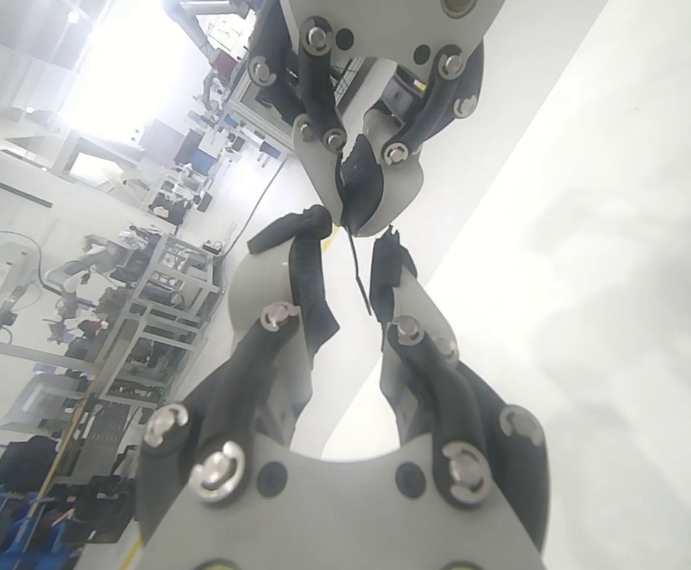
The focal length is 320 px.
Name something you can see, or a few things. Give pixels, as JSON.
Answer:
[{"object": "thin black zip tie", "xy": [355, 264]}]

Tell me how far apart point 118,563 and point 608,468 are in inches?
149.81

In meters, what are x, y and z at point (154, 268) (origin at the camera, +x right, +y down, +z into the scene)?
(-2.030, -0.204, 3.424)

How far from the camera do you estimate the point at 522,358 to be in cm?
28.6

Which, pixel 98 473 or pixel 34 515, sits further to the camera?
pixel 34 515

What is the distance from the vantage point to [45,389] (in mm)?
3292

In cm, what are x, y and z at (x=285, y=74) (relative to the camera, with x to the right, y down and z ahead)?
(-2.1, -7.3, 10.3)

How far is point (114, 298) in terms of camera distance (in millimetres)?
3569

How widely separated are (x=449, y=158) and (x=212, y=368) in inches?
103.21

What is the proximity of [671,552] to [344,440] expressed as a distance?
0.289 meters

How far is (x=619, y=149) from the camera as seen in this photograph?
0.907 ft

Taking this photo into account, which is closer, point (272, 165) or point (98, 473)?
point (98, 473)

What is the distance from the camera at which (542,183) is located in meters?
0.325

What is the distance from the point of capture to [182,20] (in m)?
2.554

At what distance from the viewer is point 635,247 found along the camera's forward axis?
0.245m

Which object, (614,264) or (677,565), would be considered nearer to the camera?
(677,565)

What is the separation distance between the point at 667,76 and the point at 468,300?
26.4 cm

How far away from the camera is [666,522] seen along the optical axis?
0.641 feet
